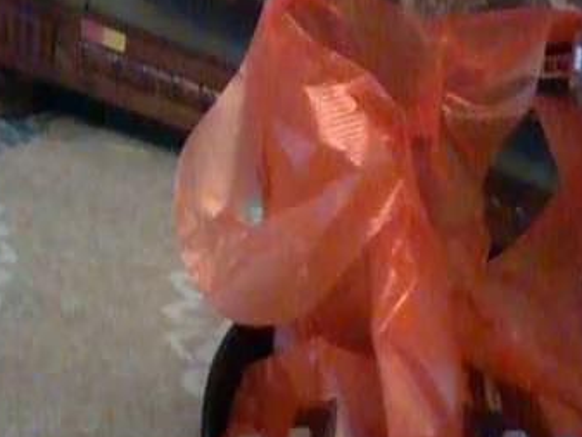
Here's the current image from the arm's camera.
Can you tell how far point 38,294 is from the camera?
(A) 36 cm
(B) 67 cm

B

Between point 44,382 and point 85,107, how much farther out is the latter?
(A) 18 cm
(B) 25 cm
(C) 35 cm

C

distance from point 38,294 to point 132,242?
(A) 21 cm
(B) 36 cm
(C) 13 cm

C

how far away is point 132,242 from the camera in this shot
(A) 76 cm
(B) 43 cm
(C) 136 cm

A

